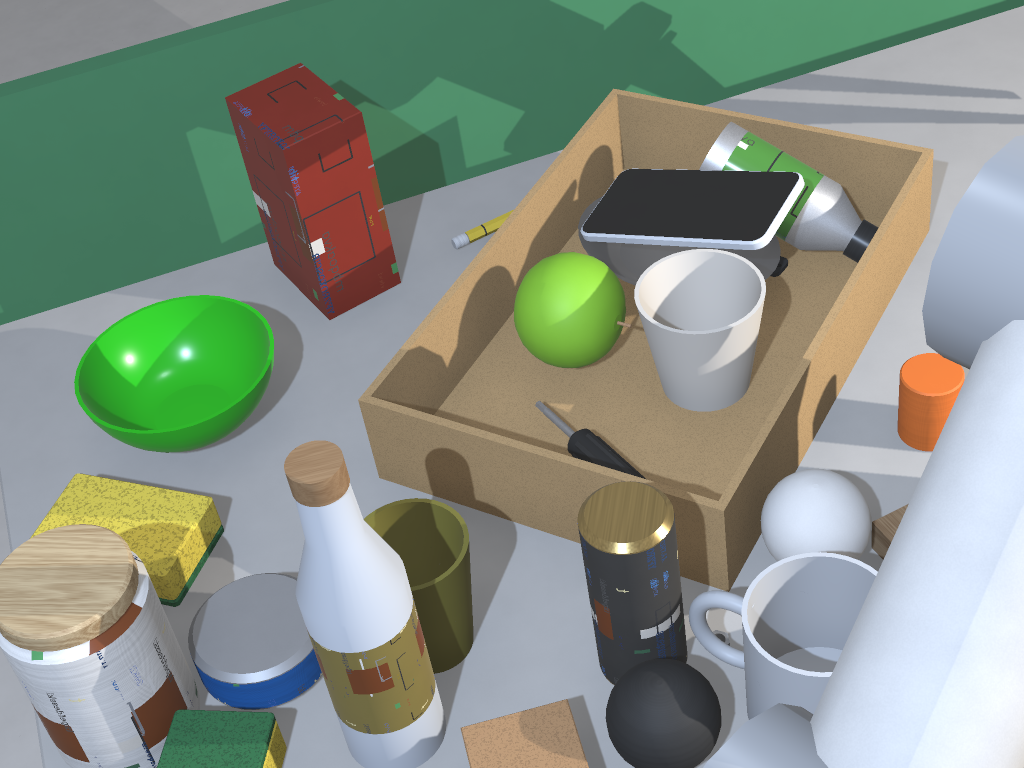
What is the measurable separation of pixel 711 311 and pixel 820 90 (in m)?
0.34

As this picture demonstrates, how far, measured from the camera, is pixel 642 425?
3.685 feet

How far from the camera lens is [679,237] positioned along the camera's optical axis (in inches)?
45.14

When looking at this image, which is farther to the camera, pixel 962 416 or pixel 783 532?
pixel 783 532

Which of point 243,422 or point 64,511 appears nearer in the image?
point 64,511

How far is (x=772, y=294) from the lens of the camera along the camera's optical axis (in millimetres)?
1204

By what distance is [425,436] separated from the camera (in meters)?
1.06

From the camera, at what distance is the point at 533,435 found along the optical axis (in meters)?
1.13

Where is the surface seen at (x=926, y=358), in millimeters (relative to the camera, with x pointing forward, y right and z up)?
(1063, 270, 17)

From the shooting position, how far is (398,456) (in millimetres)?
1094

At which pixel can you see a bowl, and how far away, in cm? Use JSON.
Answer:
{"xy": [177, 373], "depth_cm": 121.9}

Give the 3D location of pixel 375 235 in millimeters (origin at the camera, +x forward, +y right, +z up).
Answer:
(1234, -103, 112)

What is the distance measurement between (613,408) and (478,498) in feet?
0.41

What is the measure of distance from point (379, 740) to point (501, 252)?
0.40m

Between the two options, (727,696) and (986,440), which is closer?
(986,440)

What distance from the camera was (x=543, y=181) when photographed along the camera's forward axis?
4.007 feet

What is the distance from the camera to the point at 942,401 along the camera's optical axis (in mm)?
1042

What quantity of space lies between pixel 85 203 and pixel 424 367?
0.38 m

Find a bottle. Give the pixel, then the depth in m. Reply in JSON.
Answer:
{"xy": [814, 206], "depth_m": 1.188}
